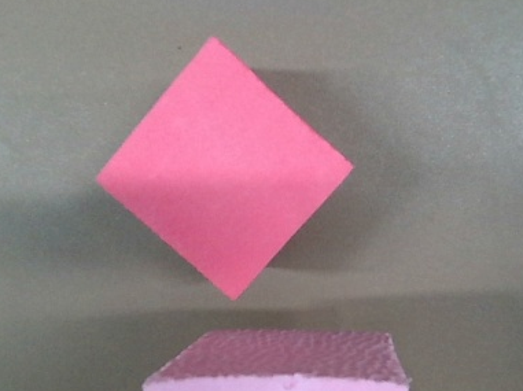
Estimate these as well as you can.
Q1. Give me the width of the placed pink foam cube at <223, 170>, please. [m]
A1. 0.058

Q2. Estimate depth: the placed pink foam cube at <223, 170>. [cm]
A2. 16.6

